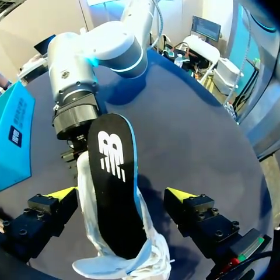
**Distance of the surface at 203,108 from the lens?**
I'd estimate 342 millimeters.

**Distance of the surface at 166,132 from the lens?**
I'd estimate 300 millimeters.

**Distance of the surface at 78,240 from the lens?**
I'd estimate 173 millimeters.

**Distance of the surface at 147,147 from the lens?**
I'd estimate 281 millimeters.

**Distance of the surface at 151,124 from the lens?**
I'd estimate 311 millimeters.

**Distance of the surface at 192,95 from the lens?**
I'd estimate 366 millimeters.

